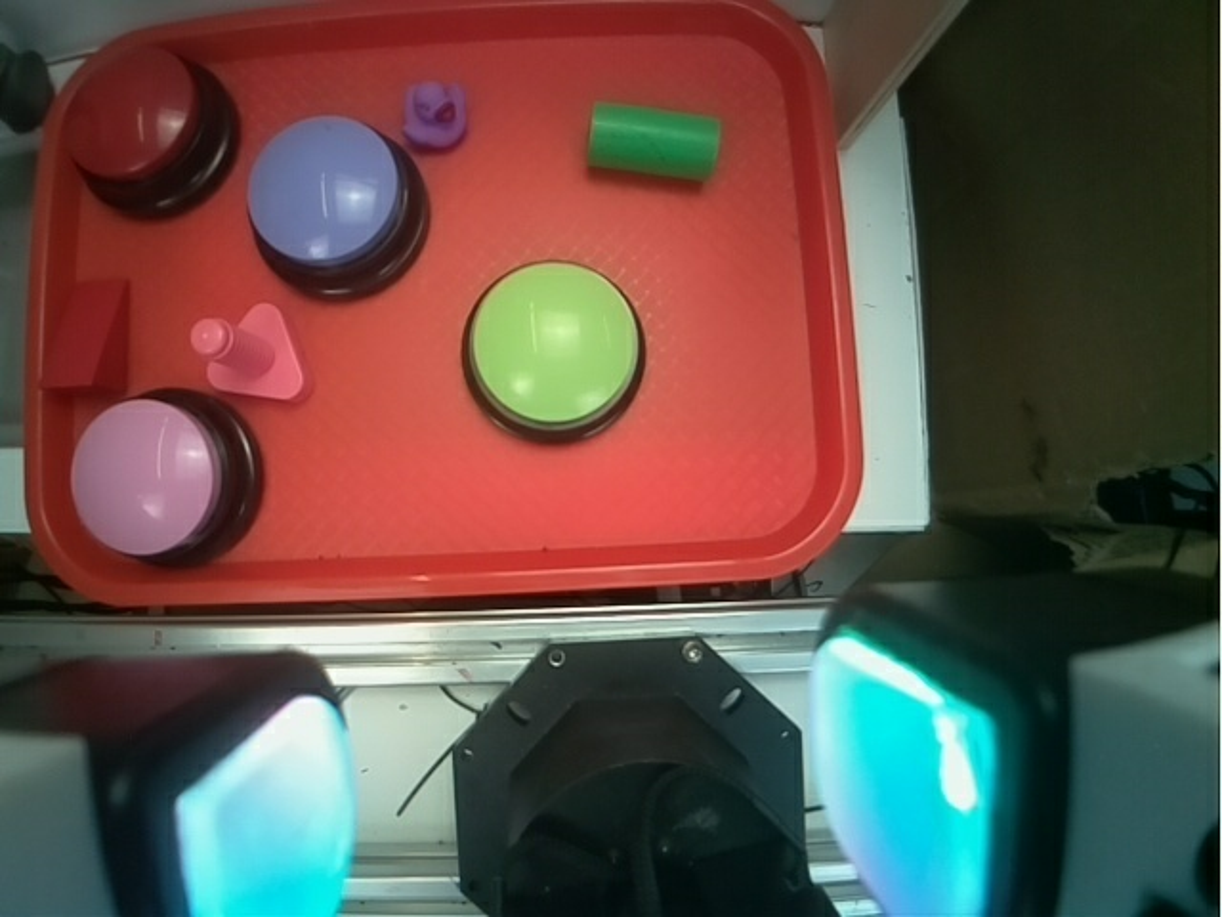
Reading the photo row by row from the bottom, which of the small dark green cylinder at (x=652, y=142) or the green button at (x=550, y=346) would you reach first?
=> the green button
With y measured downward from the top of the image, whose center has the lower y number, the green button at (x=550, y=346) or the small dark green cylinder at (x=652, y=142)?
=> the small dark green cylinder
